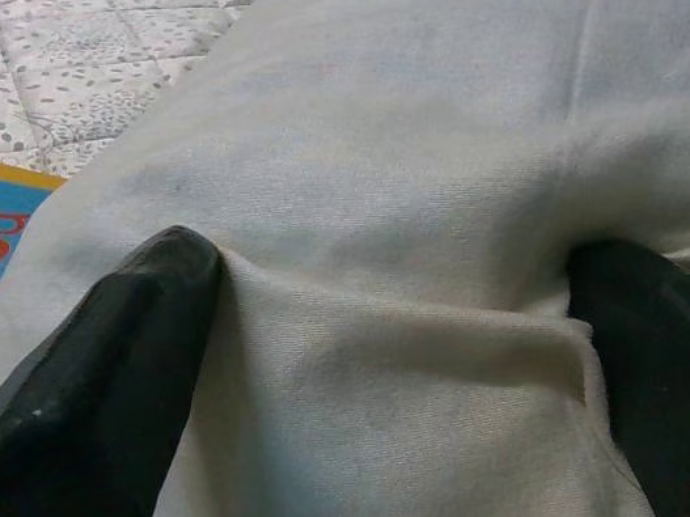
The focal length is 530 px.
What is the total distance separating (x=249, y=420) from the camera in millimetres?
88

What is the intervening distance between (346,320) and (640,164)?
2.18 inches

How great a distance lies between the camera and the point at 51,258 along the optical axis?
120mm

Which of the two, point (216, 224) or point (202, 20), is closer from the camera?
point (216, 224)

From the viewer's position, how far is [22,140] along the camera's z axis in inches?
13.06

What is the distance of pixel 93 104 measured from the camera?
14.56 inches

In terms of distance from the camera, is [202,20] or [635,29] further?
[202,20]

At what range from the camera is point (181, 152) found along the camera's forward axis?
117mm

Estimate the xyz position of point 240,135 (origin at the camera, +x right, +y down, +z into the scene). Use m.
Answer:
(-0.023, -0.026, 0.115)

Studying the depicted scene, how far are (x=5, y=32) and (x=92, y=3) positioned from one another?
91 millimetres

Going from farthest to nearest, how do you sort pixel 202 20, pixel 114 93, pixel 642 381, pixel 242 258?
pixel 202 20, pixel 114 93, pixel 242 258, pixel 642 381

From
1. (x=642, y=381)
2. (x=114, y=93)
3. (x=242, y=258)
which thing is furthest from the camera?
(x=114, y=93)

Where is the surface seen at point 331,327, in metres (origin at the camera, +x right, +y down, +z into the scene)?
(-0.002, 0.011, 0.084)

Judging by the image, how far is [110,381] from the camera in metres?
0.061

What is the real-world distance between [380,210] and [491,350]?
1.14 inches

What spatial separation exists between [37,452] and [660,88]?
0.363 feet

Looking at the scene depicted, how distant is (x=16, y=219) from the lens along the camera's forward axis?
0.919 ft

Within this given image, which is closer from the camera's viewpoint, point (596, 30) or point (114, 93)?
point (596, 30)

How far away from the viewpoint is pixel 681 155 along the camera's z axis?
0.288 feet

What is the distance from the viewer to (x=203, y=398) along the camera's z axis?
0.093 meters

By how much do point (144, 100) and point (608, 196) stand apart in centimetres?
36.3

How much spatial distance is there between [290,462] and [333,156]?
5.4 cm

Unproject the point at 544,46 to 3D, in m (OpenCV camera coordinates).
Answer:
(0.041, -0.044, 0.109)
